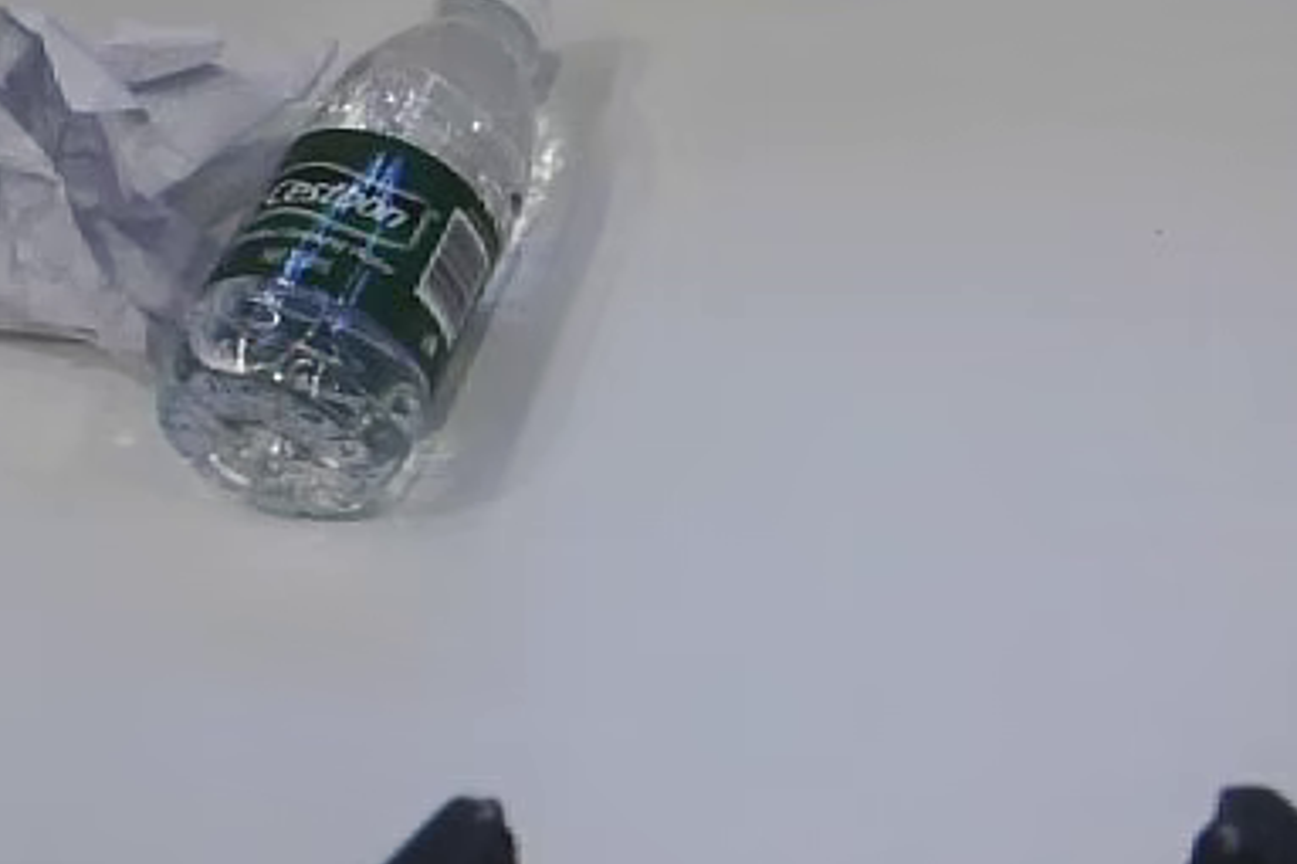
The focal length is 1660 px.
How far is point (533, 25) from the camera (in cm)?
48.5
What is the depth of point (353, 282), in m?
0.39
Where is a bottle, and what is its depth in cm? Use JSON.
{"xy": [306, 360], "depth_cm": 38.4}
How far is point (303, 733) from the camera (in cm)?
38.3
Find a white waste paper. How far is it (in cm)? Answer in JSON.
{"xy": [76, 181], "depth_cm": 40.3}
